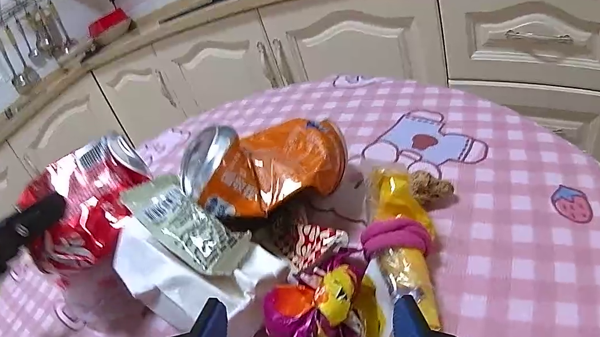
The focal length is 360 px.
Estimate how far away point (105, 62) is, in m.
1.028
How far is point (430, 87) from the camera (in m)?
0.307
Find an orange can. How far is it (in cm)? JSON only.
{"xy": [236, 177], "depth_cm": 18.5}
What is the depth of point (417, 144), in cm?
25.0
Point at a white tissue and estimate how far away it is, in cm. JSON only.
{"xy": [157, 277], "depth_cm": 15.4}
